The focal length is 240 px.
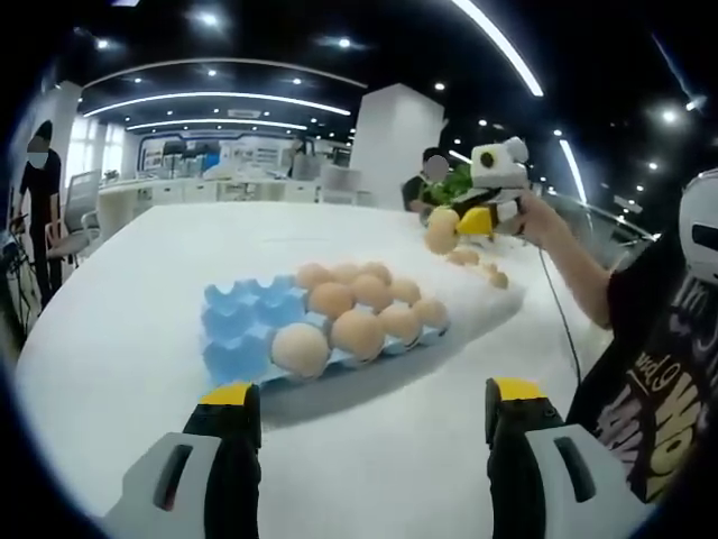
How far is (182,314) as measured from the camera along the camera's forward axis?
20.4 centimetres

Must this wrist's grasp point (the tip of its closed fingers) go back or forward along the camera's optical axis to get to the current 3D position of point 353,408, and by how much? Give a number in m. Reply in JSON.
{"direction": "forward", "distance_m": 0.035}

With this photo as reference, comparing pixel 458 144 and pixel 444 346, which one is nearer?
pixel 444 346

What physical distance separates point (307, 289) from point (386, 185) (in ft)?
11.207

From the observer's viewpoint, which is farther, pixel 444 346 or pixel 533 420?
pixel 444 346

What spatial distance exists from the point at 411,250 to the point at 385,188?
3029 millimetres

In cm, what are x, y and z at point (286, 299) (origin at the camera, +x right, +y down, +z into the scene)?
(-7.9, 2.4, 22.2)

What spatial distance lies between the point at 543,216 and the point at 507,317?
0.580 feet

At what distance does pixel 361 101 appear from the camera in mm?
3522

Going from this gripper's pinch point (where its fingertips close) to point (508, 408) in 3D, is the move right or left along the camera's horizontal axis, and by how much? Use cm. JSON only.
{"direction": "right", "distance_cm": 6.0}

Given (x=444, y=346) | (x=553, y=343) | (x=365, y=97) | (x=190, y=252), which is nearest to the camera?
(x=444, y=346)

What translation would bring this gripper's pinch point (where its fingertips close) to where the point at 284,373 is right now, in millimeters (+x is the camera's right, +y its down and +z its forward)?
(-52, 14, 16)

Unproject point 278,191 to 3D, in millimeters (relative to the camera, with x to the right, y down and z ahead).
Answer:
(-1085, -1010, 2642)

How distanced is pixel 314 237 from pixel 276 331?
0.427m

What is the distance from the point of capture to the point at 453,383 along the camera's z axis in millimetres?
198

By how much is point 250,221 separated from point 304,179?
2867mm

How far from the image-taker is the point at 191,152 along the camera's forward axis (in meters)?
3.477

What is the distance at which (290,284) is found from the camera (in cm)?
24.8

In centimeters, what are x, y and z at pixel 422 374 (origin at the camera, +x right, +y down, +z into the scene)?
(5.1, 9.3, 20.5)

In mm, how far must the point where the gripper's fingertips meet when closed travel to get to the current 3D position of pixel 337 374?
77

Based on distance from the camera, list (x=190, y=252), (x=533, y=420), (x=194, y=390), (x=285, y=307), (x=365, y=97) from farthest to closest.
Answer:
(x=365, y=97) > (x=190, y=252) > (x=285, y=307) > (x=194, y=390) > (x=533, y=420)

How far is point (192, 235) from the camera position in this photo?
441mm

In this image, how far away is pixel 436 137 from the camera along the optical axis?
3336 millimetres

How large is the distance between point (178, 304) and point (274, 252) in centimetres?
23.5

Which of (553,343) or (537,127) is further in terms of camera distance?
(537,127)

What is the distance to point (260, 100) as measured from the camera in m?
3.399

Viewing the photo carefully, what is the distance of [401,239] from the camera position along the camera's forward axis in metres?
0.709
